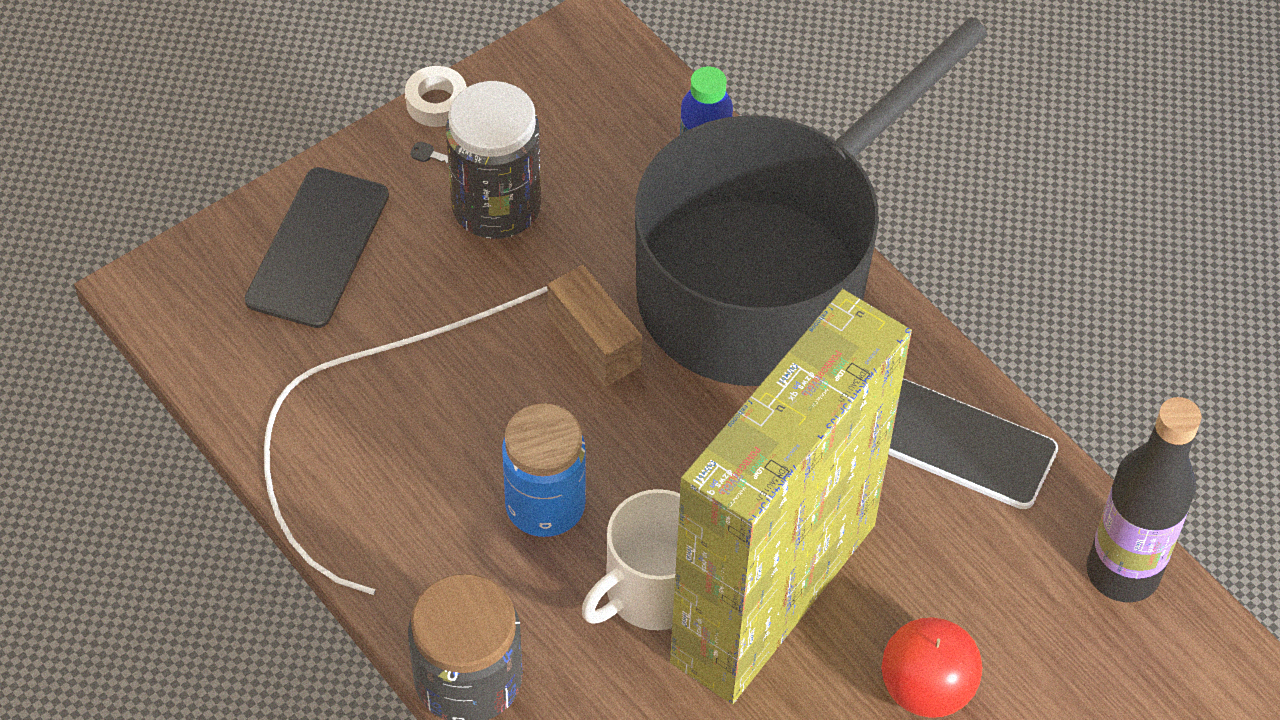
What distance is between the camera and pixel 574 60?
7.553ft

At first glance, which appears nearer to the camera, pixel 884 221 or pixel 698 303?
pixel 698 303

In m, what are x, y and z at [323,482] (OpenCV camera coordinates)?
(-0.257, 0.099, 2.051)

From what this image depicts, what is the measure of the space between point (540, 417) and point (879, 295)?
0.361 m

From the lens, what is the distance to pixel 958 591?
2.005 meters

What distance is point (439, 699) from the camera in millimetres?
1903

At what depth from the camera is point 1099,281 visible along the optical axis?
10.490 feet

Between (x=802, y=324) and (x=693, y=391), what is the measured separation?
0.397 feet

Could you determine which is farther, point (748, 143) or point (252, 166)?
point (252, 166)

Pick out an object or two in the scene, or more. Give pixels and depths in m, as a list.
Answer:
- phone (970, 446): 2.071 m

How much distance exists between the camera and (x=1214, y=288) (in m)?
3.194

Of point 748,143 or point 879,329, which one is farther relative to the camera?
point 748,143

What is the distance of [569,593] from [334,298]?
0.343 m

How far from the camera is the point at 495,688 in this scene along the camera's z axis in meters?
1.894

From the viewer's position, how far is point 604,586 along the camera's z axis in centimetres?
192.1

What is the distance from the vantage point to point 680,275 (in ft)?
7.107

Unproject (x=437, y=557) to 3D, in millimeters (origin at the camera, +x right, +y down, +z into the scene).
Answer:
(-161, 157, 2014)

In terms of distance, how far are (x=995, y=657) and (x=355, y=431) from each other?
550mm
